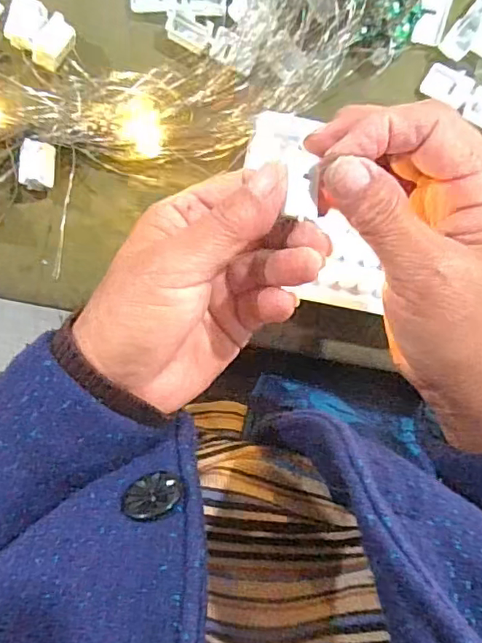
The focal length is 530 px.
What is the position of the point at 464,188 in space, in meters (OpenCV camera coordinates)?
(0.085, -0.050, 0.214)

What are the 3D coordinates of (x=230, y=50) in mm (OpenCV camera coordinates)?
(-7, -157, 325)

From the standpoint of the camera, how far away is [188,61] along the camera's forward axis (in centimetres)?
31.3

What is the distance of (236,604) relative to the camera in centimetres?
22.2

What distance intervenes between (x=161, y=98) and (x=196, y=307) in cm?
15.4

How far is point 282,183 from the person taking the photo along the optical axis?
0.216 metres

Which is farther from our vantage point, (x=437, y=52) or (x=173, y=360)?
(x=437, y=52)

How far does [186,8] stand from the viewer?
1.064 ft

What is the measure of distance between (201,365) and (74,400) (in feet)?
0.199

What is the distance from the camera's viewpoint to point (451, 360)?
220 millimetres

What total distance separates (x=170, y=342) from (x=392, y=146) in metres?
0.116

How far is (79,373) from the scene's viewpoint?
21.6 cm

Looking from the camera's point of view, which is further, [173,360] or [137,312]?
[173,360]

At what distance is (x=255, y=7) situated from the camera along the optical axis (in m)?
0.324

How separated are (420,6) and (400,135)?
0.179m

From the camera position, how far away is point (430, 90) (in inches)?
13.48

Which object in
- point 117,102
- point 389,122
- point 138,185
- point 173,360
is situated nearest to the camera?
point 389,122

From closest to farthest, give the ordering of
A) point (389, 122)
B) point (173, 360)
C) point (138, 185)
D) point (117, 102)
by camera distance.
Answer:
point (389, 122) < point (173, 360) < point (117, 102) < point (138, 185)

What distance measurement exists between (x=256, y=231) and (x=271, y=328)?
136 mm

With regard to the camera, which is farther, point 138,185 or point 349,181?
point 138,185

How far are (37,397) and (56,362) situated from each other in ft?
0.055

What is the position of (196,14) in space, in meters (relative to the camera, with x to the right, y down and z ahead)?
(-0.026, -0.178, 0.326)

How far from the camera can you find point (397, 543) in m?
0.156
